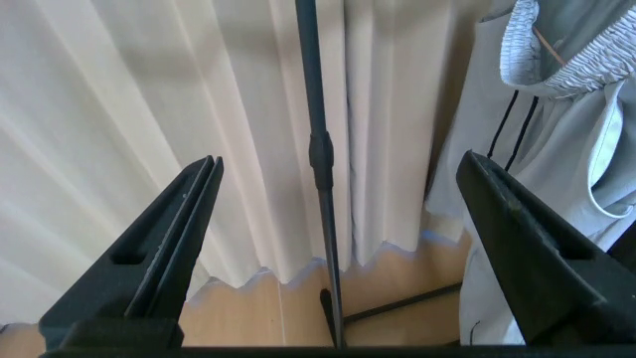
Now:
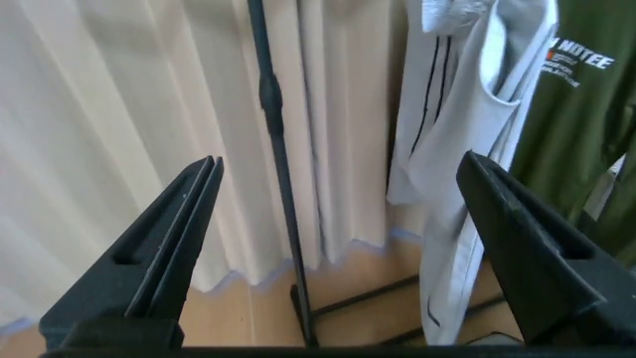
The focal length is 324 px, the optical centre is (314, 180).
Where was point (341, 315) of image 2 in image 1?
[371, 322]
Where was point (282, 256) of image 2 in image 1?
[311, 256]
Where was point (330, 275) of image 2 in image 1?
[359, 278]
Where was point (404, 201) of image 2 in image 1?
[446, 212]
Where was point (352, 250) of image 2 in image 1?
[383, 252]
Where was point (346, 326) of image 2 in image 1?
[376, 333]
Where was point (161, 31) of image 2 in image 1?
[195, 54]
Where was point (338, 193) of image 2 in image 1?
[374, 205]
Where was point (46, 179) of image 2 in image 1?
[84, 199]
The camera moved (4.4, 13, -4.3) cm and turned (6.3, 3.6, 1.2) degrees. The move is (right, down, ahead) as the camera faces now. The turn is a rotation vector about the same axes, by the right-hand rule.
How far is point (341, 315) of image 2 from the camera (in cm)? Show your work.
Same point in image 1: (371, 322)
Lens distortion: small
Without the rotation = (371, 322) rotated by (-6.3, -3.6, -1.2) degrees = (356, 364)
Shift in y = 364 - 315 = 49 px
Pixels from centre = 364 - 180 = 184 px
Depth = (focal length * move down - pixels from centre * move ahead) / shift = (324 * 13 - 184 * (-4.3)) / 49 = (4212 - (-791.2)) / 49 = 5003.2 / 49 = 102.1 cm
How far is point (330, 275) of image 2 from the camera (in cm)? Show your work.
Same point in image 1: (359, 278)
Lens distortion: small
Without the rotation = (359, 278) rotated by (-6.3, -3.6, -1.2) degrees = (342, 317)
Shift in y = 317 - 275 = 42 px
Pixels from centre = 317 - 180 = 137 px
Depth = (focal length * move down - pixels from centre * move ahead) / shift = (324 * 13 - 137 * (-4.3)) / 42 = (4212 - (-589.1)) / 42 = 4801.1 / 42 = 114.3 cm
